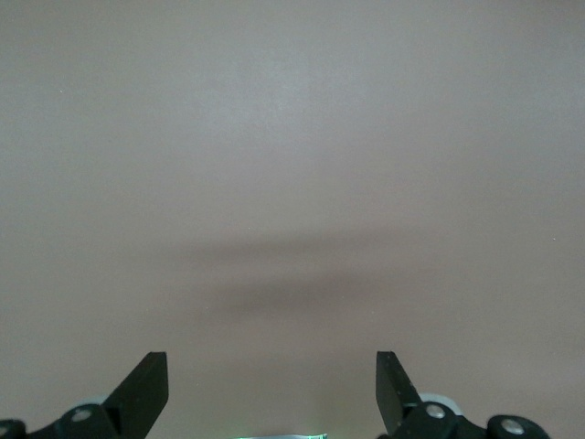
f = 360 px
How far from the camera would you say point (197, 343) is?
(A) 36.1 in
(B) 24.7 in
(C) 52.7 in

(B) 24.7 in

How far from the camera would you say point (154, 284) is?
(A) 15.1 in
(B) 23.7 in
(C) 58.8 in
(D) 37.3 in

(B) 23.7 in

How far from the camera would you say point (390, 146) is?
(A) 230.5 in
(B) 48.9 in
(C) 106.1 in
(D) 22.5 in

(D) 22.5 in

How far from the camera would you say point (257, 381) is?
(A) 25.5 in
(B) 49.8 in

(A) 25.5 in

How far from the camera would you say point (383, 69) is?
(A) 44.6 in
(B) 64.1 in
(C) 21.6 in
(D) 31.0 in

(C) 21.6 in

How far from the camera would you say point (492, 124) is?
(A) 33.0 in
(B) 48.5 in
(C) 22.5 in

(C) 22.5 in

